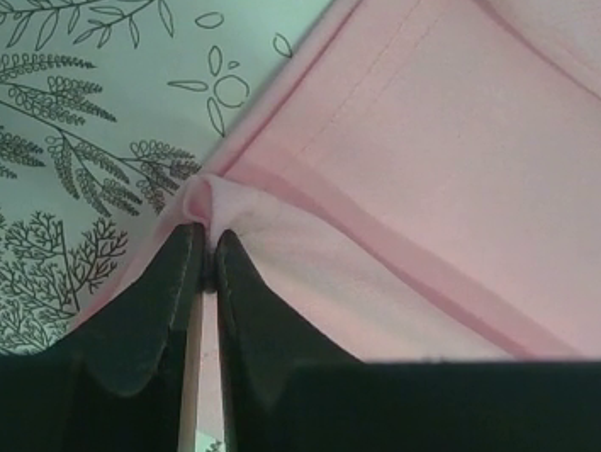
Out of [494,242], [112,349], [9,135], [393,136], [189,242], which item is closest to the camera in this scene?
[112,349]

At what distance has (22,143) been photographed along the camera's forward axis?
153 mm

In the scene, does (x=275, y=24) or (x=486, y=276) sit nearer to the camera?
(x=275, y=24)

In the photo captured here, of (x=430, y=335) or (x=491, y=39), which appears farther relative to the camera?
(x=430, y=335)

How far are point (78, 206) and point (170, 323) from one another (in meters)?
0.084

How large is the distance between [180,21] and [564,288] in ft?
0.456

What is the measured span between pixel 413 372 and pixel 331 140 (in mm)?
137

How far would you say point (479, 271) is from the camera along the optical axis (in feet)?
0.665

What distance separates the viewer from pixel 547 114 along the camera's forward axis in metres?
0.183

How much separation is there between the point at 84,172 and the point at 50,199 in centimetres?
1.2

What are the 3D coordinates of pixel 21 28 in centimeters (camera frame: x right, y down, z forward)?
(-6.2, -4.4, 14.0)

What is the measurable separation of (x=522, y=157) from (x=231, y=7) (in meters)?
0.091

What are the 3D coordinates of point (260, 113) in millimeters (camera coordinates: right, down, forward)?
(-10, -27, 160)

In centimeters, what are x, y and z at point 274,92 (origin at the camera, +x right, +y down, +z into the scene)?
(-0.6, -3.2, 15.8)

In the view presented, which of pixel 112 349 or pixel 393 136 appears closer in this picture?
pixel 112 349

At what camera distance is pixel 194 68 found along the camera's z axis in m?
0.151

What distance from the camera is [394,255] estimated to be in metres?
0.195

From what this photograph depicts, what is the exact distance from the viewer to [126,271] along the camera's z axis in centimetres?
17.4

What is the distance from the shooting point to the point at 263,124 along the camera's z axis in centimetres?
16.2

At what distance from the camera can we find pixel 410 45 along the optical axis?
16.1 centimetres

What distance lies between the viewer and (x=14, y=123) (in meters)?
0.150

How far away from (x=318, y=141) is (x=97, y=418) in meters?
0.135

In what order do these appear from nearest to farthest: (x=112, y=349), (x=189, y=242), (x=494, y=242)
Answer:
(x=112, y=349)
(x=189, y=242)
(x=494, y=242)
